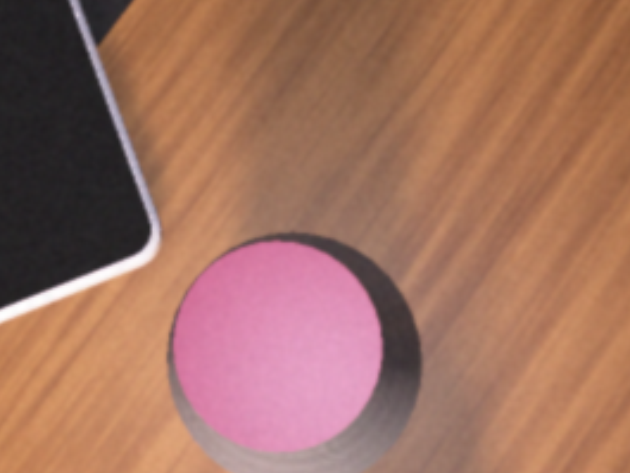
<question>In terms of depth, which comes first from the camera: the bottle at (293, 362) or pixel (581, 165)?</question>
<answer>the bottle at (293, 362)</answer>
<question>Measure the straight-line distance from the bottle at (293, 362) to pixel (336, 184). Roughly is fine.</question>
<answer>about 15 cm</answer>
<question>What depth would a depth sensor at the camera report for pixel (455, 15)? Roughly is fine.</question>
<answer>about 28 cm</answer>
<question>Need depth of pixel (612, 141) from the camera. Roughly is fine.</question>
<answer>about 28 cm</answer>
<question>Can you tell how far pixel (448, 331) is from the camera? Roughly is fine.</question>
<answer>about 27 cm</answer>
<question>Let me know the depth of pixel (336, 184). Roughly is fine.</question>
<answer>about 28 cm</answer>
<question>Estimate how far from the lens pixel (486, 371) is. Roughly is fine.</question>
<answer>about 27 cm</answer>
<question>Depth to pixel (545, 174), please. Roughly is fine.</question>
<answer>about 28 cm</answer>
